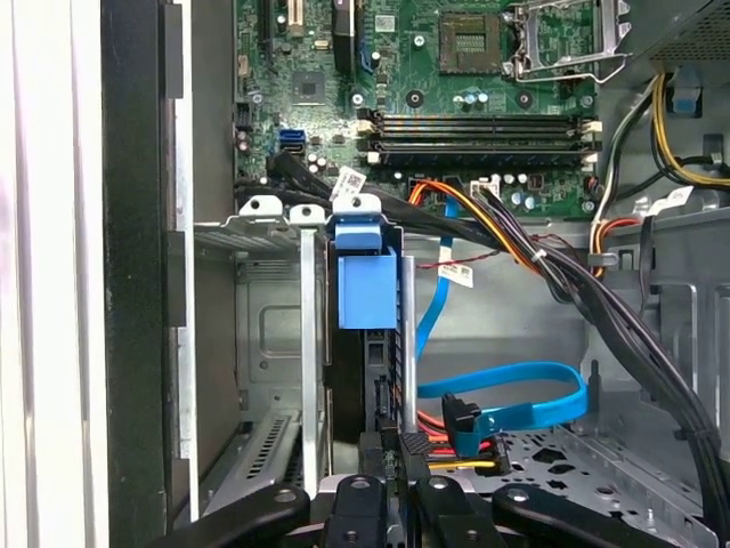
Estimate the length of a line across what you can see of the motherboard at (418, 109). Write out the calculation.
True size ≈ 24.1 cm
Opposite edges: (235, 109), (593, 109)
Size in pixels = 593 − 235 = 358 px
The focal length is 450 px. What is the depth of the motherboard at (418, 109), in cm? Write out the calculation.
Distance from the camera = focal length × true size ÷ size in pixels = 450 × 24.1 ÷ 358 = 30.3 cm
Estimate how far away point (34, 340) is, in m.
0.32
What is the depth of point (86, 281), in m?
0.32
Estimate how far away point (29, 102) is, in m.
0.31
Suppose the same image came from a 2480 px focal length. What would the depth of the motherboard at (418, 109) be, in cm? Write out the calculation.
Distance from the camera = focal length × true size ÷ size in pixels = 2480 × 24.1 ÷ 358 = 166.9 cm
